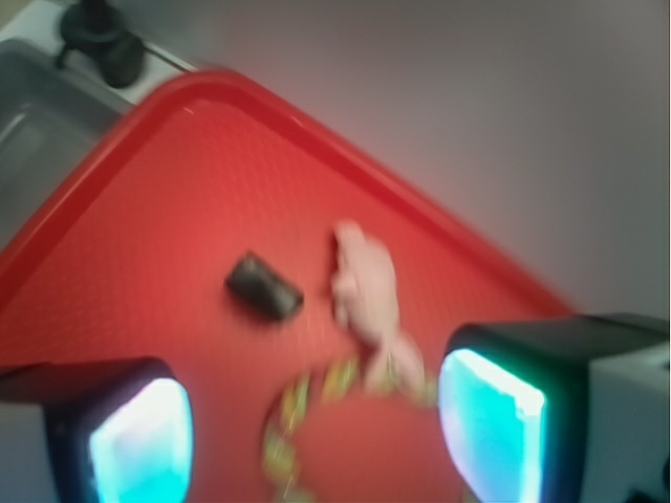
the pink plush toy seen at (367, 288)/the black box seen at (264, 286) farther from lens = pink plush toy
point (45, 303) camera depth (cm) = 20.5
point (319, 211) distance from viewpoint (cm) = 25.4
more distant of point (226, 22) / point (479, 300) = point (479, 300)
